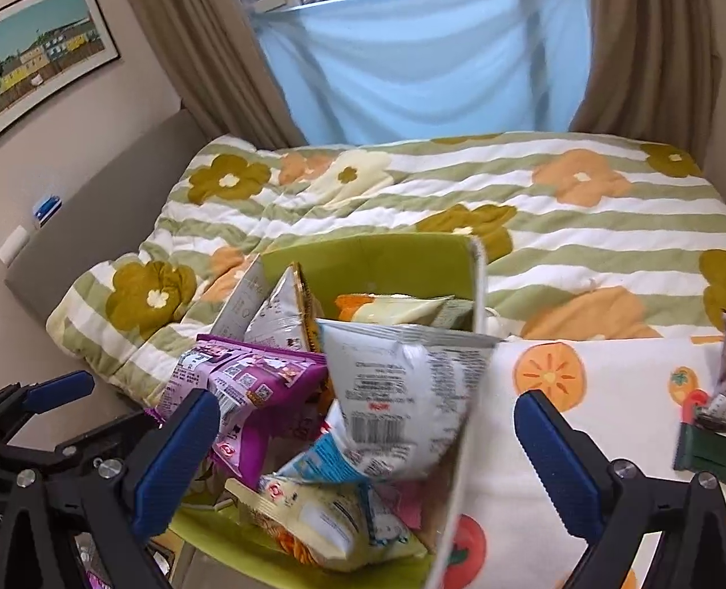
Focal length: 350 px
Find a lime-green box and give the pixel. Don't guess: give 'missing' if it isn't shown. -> [364, 253]
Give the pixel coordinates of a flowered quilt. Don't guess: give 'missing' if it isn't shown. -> [535, 213]
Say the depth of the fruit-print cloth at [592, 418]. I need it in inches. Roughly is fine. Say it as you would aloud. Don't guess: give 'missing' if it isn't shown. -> eleven inches
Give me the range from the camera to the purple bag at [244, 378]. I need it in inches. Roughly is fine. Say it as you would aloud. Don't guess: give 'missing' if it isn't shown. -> nine inches
